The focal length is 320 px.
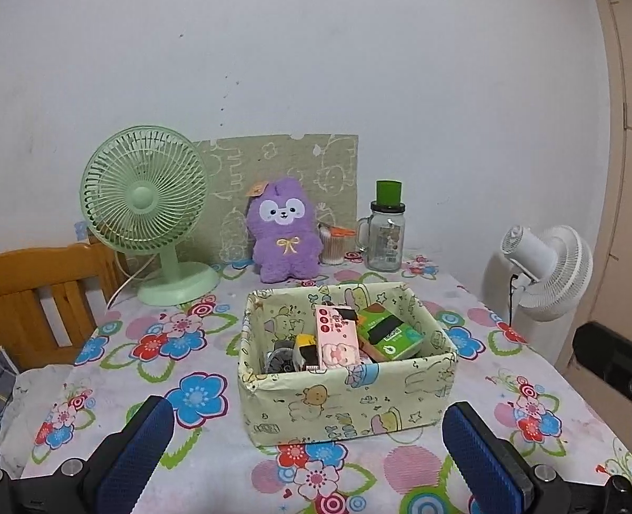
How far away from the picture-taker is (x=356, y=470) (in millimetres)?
247

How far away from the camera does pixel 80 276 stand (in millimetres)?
623

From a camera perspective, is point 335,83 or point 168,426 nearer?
point 168,426

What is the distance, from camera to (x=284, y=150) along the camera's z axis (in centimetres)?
68.6

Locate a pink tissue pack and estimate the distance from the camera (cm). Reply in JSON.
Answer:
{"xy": [336, 342], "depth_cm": 29.5}

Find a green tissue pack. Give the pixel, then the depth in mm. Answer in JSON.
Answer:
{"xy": [390, 340], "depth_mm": 305}

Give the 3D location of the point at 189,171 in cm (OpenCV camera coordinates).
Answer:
(-19.4, -13.8, 47.0)

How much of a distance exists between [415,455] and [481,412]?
0.104m

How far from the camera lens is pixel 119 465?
0.196ft

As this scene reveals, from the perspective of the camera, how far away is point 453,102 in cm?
71.5

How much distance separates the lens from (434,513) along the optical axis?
0.197 meters

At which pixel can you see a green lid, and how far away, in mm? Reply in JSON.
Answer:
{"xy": [389, 193], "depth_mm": 627}

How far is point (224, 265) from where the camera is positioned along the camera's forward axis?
2.349 feet

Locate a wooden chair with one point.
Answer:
(14, 297)

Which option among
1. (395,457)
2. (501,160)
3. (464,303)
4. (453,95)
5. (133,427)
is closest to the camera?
(133,427)

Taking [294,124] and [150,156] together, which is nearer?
[150,156]

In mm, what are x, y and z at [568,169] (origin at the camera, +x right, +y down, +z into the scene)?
(874, -347, 849)

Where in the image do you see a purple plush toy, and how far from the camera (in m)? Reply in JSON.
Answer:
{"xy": [285, 236], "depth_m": 0.621}

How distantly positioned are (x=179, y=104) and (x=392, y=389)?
0.664 metres

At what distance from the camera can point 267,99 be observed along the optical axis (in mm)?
638

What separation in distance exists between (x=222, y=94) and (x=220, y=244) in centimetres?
34.2

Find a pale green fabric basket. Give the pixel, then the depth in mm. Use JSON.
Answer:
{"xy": [345, 402], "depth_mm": 254}

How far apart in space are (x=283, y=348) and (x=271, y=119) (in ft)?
1.699
